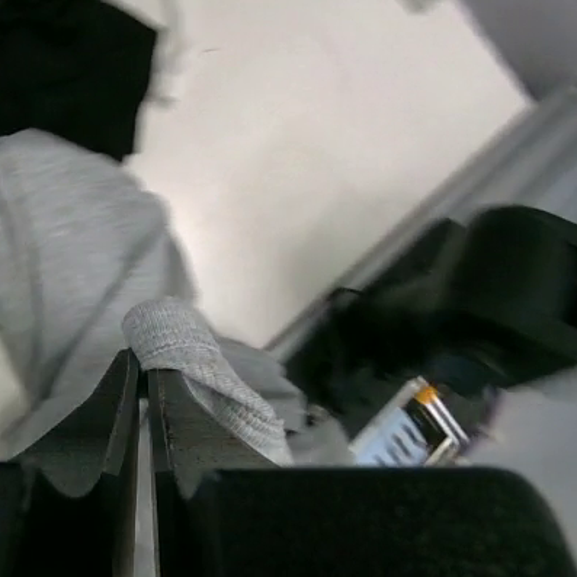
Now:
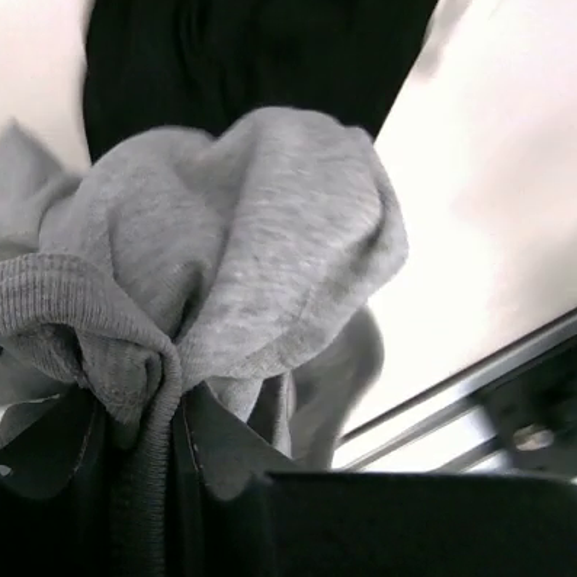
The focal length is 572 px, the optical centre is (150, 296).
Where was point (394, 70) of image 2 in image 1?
[133, 103]
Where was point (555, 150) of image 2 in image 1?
[282, 162]
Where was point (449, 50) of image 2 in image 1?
[179, 84]
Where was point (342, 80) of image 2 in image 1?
[86, 115]
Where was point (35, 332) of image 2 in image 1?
moved
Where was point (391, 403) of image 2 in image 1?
hidden
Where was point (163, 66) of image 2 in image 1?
out of view
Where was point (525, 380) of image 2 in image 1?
[297, 363]
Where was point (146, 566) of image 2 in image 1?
moved
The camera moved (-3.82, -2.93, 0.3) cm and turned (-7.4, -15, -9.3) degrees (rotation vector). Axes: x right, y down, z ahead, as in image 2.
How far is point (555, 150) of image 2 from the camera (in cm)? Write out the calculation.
Match in image 1: (282, 162)
Lens distortion: too large to triangulate
Depth by eye ≈ 34.5 cm
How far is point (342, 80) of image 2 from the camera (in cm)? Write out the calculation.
Match in image 1: (86, 115)
Lens distortion: small
Corrected for the turn = (86, 115) rotated by (7.4, 15, 9.3) degrees = (275, 31)
Parallax in x = 275 - 342 = -67 px
Pixels from centre = 275 - 150 = 125 px
Depth = (focal length · move right - pixels from centre · move ahead) / parallax = (572 · (-3.82) - 125 · 0.3) / (-67) = (-2185.04 - 37.5) / (-67) = -2222.54 / (-67) = 33.2 cm
